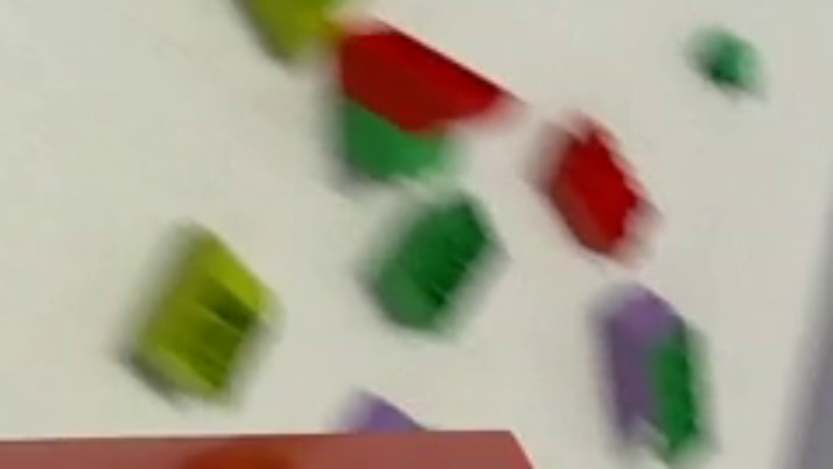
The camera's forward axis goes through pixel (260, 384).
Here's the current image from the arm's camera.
(1) Relative to the camera, what is the 3D location of the loose legos? Give three values in centimetres along the axes x right, y down, z forward.
Solution: (6.3, -4.6, 51.6)
